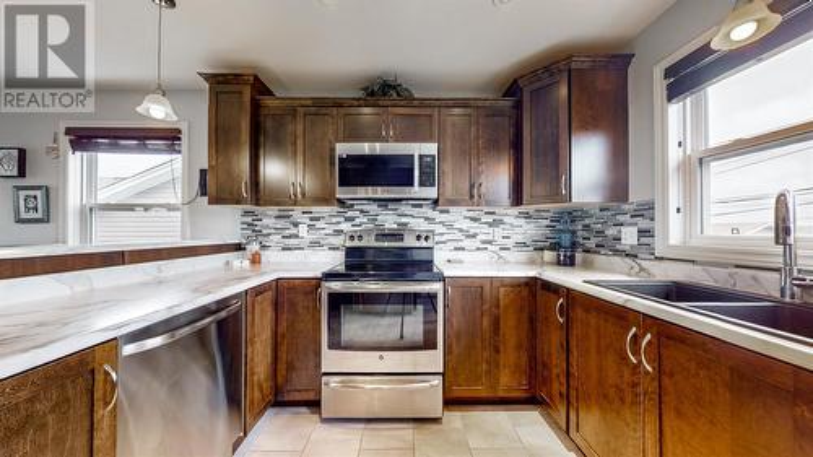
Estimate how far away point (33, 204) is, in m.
2.82
